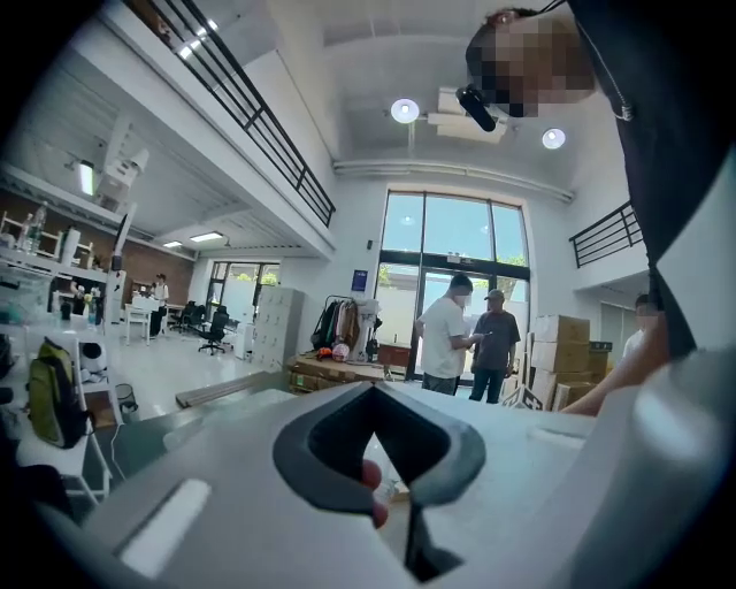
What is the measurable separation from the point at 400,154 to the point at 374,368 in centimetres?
442.0

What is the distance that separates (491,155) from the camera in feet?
9.388

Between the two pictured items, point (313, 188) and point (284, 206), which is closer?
point (284, 206)

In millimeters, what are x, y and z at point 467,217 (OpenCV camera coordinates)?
(2119, -1754, 3382)

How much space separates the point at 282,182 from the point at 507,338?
10.301ft

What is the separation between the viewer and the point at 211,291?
4211 mm

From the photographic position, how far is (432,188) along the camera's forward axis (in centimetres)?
340.9

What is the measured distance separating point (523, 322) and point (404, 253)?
2925 millimetres

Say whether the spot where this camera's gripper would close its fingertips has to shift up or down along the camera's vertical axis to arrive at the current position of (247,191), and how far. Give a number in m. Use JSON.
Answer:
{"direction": "up", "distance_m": 1.122}

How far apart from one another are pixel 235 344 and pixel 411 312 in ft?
12.769

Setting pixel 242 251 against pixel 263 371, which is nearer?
pixel 263 371

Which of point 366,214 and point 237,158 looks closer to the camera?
point 237,158

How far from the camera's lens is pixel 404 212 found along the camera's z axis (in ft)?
11.967

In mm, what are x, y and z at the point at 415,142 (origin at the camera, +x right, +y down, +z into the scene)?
(985, -3521, 3100)

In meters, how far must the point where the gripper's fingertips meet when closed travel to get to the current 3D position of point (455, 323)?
1.324

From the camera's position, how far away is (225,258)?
4.019 meters

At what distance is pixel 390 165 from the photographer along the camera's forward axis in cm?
318.5

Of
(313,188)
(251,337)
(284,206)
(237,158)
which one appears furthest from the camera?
(251,337)

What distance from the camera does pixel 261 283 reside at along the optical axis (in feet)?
13.071

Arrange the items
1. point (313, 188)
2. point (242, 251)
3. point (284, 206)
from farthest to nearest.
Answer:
point (242, 251) → point (313, 188) → point (284, 206)

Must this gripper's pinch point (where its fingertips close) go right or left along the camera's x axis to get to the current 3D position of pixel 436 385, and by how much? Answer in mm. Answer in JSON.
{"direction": "right", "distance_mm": 505}

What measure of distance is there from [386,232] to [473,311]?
7.977ft

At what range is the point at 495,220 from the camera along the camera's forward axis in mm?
3256

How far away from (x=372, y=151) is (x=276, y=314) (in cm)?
427.5

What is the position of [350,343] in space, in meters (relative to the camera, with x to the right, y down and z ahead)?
(-0.374, 0.793, 2.845)

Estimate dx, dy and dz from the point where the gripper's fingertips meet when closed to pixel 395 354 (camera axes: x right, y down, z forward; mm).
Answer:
(384, 958, 2779)

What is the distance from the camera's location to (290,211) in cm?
207.1
